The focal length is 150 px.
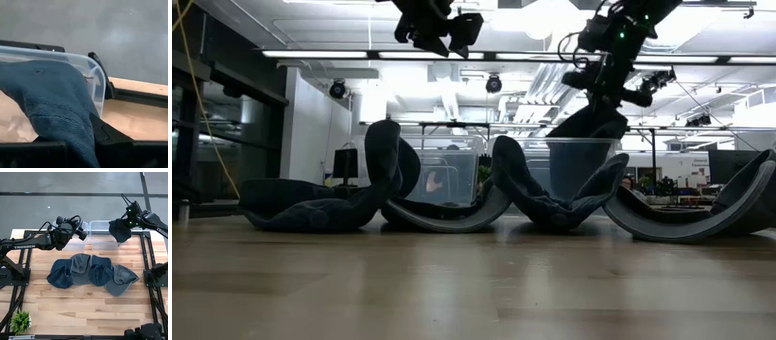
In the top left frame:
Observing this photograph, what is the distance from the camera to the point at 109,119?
295 millimetres

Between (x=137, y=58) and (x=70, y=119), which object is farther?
(x=137, y=58)

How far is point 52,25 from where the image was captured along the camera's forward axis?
132.1 centimetres

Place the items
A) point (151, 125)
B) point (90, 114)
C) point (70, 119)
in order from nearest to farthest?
point (70, 119) < point (90, 114) < point (151, 125)

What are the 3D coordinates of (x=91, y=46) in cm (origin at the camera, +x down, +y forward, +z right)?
(-30.3, 125.8, 5.8)

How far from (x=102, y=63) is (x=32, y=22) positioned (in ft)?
2.443

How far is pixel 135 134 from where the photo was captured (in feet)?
0.946

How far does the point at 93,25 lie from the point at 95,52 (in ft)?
0.821

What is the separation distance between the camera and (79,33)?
1.290 meters

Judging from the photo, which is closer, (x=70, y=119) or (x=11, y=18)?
(x=70, y=119)

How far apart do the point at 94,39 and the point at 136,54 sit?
13.85 inches

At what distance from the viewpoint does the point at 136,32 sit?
1274 millimetres

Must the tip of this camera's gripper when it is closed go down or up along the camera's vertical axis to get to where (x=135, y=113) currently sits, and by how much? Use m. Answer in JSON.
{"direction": "down", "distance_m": 0.037}

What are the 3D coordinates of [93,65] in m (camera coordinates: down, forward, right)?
(-0.021, 0.168, 0.010)

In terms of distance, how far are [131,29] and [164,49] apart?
0.285 meters

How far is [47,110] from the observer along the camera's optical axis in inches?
2.61

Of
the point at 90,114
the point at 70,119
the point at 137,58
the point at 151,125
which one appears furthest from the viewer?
the point at 137,58

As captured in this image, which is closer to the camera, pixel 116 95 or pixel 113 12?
pixel 116 95

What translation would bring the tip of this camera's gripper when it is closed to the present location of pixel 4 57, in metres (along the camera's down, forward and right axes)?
(-0.053, 0.072, -0.096)

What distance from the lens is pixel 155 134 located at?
0.288m

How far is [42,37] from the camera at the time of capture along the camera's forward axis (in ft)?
4.249

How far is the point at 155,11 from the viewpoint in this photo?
1311 mm

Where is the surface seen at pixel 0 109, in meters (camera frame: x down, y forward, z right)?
(0.055, 0.304, -0.182)

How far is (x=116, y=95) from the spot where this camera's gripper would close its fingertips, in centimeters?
19.5

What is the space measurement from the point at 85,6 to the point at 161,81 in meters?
0.874

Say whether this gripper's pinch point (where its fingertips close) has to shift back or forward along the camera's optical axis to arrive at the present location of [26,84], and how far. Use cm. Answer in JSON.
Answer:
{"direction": "back", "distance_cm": 2.9}

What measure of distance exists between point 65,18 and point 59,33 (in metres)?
0.154
